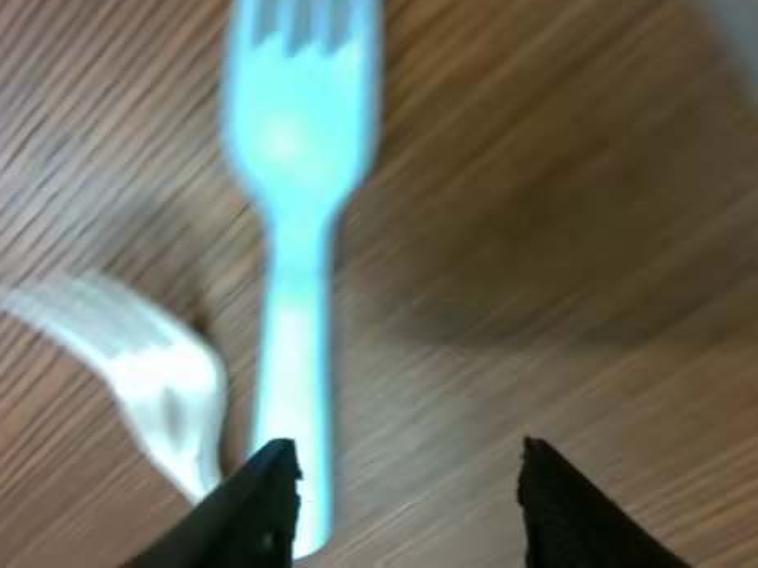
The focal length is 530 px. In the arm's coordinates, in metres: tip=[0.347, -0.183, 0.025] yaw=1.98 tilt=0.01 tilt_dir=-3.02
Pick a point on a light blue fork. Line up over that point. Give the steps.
Light blue fork: at (290, 225)
Spot straight below the gripper: (409, 349)
Offset right in the picture ≈ -0.025 m
Offset up in the picture ≈ 0.033 m
Picture right, in the arm's axes = (cos(yaw), sin(yaw)) = (cos(1.98), sin(1.98)) = (-0.398, 0.917)
Picture up, in the arm's axes = (-sin(yaw), cos(yaw)) = (-0.917, -0.398)
Move = offset right × picture right + offset up × picture up = -0.025 × (-0.398, 0.917) + 0.033 × (-0.917, -0.398) = (-0.020, -0.036) m
Target = tip + move = (0.347, -0.183) + (-0.020, -0.036) = (0.327, -0.219) m
Length of the move = √((-0.020)² + (-0.036)²) = 0.041 m
Lined up before the move (within 0.02 m)? 0.041 ≥ 0.02, so no
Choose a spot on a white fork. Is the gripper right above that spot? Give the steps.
White fork: at (135, 372)
Spot straight below the gripper: (409, 349)
Offset right in the picture ≈ -0.065 m
Offset up in the picture ≈ -0.004 m
Picture right, in the arm's axes = (cos(yaw), sin(yaw)) = (cos(1.98), sin(1.98)) = (-0.398, 0.917)
Picture up, in the arm's axes = (-sin(yaw), cos(yaw)) = (-0.917, -0.398)
Move = offset right × picture right + offset up × picture up = -0.065 × (-0.398, 0.917) + (-0.004) × (-0.917, -0.398) = (0.030, -0.058) m
Target = tip + move = (0.347, -0.183) + (0.030, -0.058) = (0.377, -0.241) m
Length of the move = √(0.030² + (-0.058)²) = 0.065 m
Lined up (within 0.02 m)? 0.065 ≥ 0.02, so no
